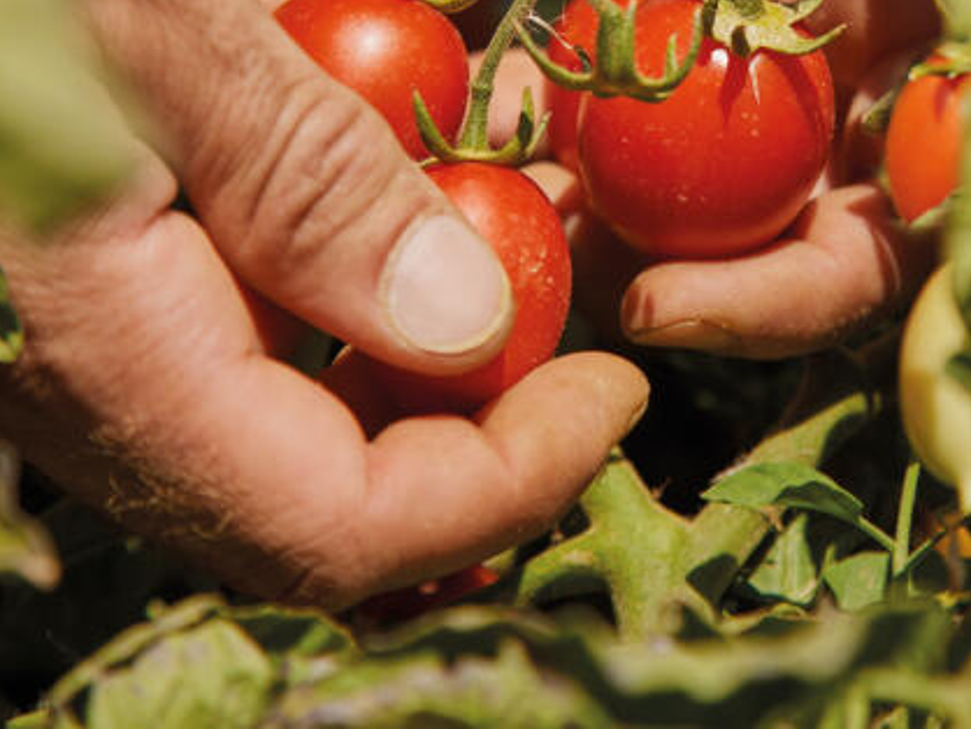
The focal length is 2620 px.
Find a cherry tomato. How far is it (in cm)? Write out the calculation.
Pixel: (707, 142)
Opposite edges: (591, 207), (830, 73)
Span in the image = √((830 − 591)² + (207 − 73)²) = 274 px
Real span ≈ 4.6 cm
Distance from the camera = focal length × real span / span in the image = 2620 × 4.6 / 274 = 44.0 cm
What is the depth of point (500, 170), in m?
0.43
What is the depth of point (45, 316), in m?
0.38
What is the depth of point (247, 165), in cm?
39.1
